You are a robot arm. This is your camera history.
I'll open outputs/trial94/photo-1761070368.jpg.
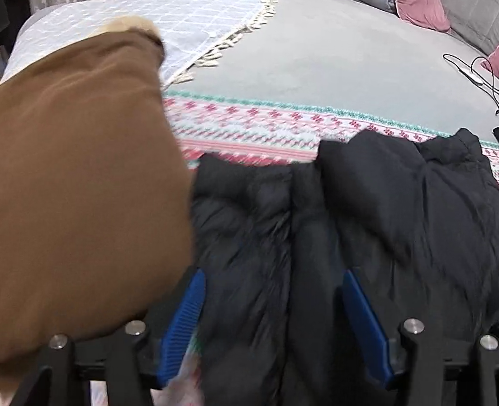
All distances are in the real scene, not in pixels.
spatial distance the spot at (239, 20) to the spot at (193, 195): 64.6 centimeters
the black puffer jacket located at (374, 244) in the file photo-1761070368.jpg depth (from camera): 14.7 centimeters
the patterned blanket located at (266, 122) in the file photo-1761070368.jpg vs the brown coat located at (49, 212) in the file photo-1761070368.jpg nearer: The brown coat
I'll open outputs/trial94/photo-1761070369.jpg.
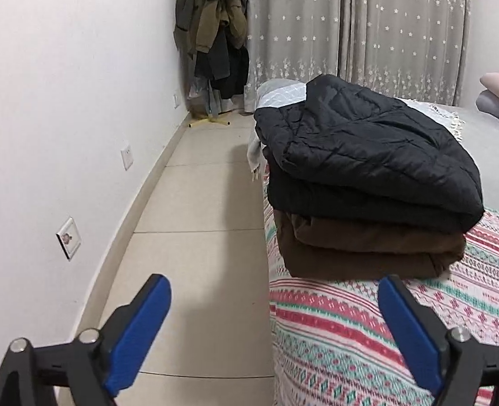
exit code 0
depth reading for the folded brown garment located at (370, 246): 31.0 centimeters
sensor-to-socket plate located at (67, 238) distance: 63.5 centimeters
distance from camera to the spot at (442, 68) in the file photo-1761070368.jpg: 65.4 centimeters
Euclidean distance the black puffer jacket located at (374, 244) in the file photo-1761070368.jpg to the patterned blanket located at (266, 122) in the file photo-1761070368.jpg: 24.8 centimeters
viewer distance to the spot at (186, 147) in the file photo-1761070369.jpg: 175.4 centimeters
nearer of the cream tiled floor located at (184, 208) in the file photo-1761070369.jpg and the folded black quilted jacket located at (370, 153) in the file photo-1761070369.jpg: The folded black quilted jacket
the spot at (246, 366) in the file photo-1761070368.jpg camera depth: 11.8 centimeters
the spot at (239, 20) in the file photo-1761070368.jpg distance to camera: 61.2 centimeters
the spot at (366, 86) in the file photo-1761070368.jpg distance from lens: 45.6 centimeters
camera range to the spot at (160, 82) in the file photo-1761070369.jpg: 144.0 centimeters
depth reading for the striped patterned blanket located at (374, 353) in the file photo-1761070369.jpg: 24.0 centimeters
